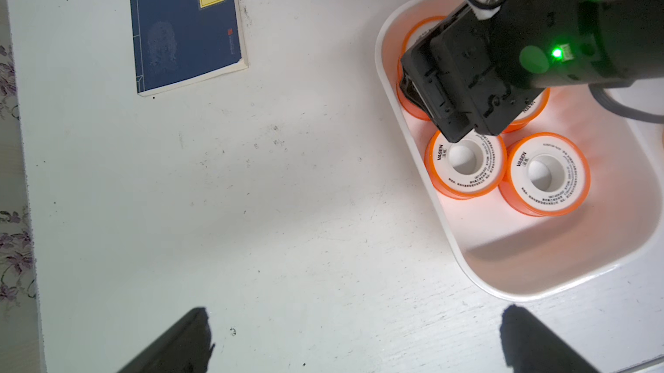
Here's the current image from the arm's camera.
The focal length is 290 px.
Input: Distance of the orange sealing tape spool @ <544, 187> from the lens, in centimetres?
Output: 27.6 cm.
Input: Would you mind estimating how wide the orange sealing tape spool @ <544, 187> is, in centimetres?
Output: 7.0 cm.
